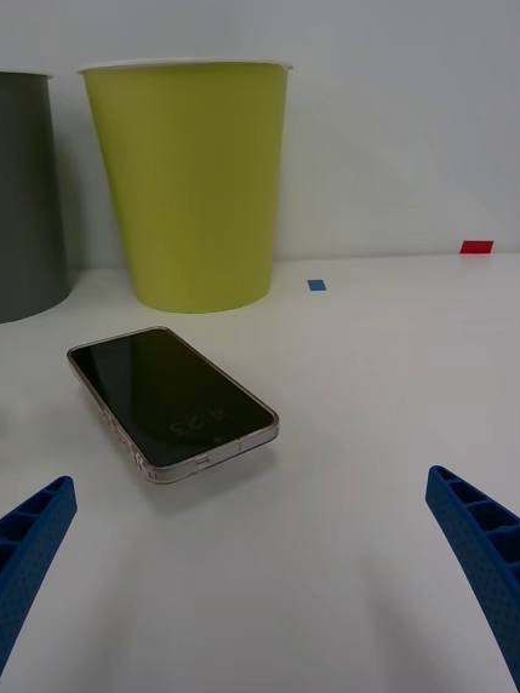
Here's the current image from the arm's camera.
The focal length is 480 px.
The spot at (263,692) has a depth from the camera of 18 cm.
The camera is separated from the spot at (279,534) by 24 cm.
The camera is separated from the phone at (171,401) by 28 cm.
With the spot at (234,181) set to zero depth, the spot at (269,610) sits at -24 cm.
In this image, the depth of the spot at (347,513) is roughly 25 cm.
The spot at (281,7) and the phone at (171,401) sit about 47 cm from each other.
